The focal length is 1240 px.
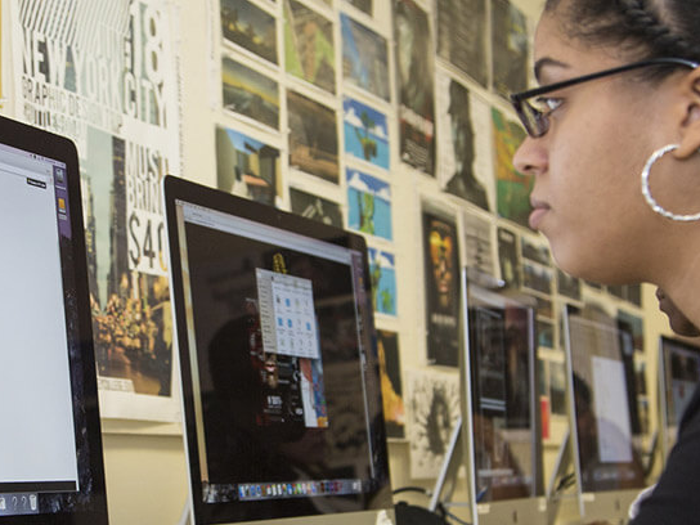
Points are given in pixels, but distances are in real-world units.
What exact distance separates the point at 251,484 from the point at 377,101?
1.45 metres

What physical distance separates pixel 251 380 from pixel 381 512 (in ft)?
1.31

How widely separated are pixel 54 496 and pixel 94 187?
0.73 meters

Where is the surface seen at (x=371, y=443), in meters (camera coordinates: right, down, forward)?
(0.03, 0.28, 1.91)

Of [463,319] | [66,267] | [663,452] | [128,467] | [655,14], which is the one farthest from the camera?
[663,452]

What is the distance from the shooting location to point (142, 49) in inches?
79.0

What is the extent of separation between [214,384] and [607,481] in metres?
1.67

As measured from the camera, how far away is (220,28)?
2239 mm

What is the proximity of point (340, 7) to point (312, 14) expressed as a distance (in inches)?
6.0

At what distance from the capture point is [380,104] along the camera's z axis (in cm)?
285

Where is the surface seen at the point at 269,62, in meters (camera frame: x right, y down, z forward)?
(-0.16, -0.38, 2.39)

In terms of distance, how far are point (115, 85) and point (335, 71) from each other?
821 millimetres

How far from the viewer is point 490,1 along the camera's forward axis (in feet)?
12.0

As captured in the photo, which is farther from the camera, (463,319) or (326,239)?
(463,319)

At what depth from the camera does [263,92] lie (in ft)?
7.70

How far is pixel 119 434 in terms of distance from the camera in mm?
1831

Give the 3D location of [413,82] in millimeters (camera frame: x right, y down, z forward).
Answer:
(152, -435, 3048)

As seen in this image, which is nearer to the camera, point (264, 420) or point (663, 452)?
point (264, 420)

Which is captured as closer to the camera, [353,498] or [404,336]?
[353,498]

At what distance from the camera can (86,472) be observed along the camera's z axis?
1.24m

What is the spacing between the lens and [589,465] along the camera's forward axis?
2.82 meters

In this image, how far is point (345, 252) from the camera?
1950 mm

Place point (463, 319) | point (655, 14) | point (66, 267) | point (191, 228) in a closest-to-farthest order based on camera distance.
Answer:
point (655, 14) < point (66, 267) < point (191, 228) < point (463, 319)
